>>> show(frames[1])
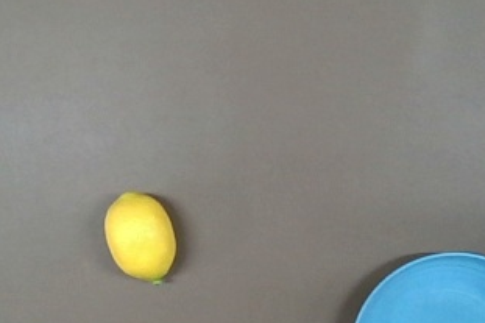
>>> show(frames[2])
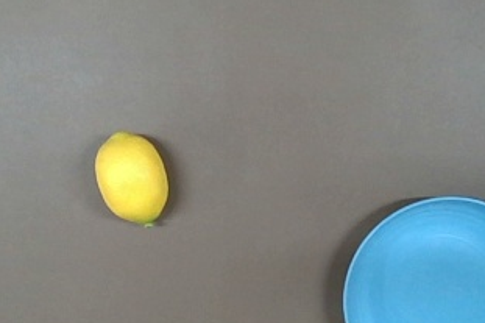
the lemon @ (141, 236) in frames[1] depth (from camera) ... 0.558 m.
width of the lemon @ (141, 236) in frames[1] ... 0.064 m.
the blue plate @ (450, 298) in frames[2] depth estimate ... 0.587 m.
